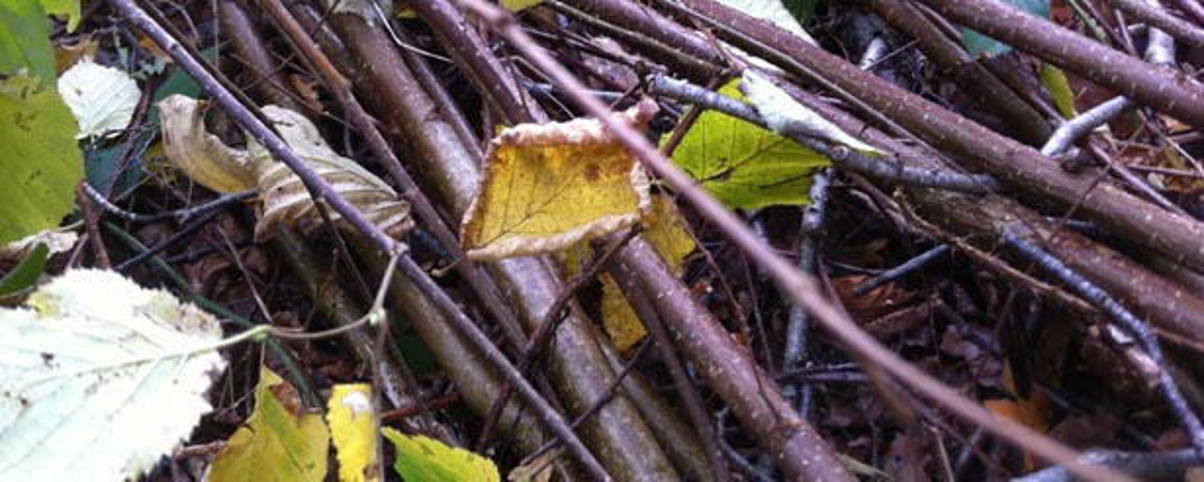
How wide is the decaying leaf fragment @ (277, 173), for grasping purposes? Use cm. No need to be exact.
Approximately 5 cm.

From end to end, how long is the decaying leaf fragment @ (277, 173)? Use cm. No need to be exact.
Looks like 10 cm.

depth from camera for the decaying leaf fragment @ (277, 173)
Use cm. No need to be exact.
Depth: 63 cm.

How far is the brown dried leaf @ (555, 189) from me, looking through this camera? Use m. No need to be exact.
About 0.53 m from the camera.

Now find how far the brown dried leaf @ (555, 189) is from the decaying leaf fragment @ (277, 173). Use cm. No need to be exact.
It's about 15 cm.

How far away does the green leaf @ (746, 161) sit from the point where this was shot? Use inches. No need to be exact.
The green leaf @ (746, 161) sits about 23 in away.

